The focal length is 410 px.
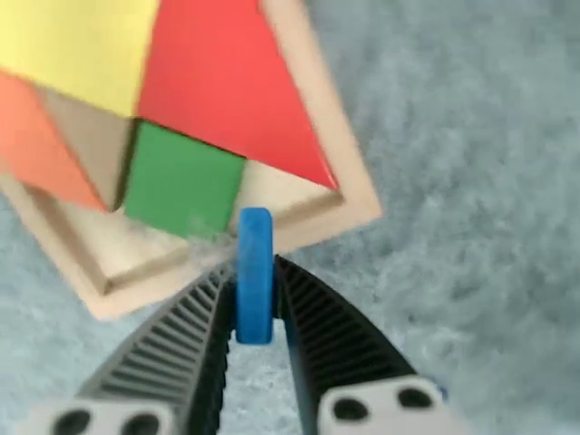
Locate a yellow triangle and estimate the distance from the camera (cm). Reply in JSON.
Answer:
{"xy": [82, 46], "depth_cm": 12.6}

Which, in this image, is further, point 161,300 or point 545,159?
point 161,300

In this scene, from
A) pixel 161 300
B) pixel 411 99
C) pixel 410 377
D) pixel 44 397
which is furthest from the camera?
pixel 44 397

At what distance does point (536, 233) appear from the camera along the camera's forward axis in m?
0.141

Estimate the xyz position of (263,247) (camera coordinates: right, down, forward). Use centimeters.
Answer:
(-0.7, 0.8, 11.4)

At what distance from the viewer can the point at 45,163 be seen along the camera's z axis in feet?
0.476

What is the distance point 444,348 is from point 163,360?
12.2 cm

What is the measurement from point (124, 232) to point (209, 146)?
0.055 m

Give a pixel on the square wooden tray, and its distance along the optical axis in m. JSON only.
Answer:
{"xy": [349, 173], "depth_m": 0.131}

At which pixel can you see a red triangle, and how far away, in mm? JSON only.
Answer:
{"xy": [227, 82], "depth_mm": 124}

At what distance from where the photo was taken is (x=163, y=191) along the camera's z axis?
14.0 cm

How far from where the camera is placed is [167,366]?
8.5 centimetres

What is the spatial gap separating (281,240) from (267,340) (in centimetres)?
4.2

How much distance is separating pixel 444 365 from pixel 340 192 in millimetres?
89

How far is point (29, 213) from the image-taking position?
0.155 m

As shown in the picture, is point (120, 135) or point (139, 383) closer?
point (139, 383)

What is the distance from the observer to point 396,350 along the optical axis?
0.090 meters

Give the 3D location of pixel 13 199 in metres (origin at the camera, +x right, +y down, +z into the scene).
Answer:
(-0.103, -0.007, 0.154)

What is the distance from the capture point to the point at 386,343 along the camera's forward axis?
91 mm

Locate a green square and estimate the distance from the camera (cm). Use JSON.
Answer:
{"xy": [182, 181], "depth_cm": 13.8}

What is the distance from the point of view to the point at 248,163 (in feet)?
0.463
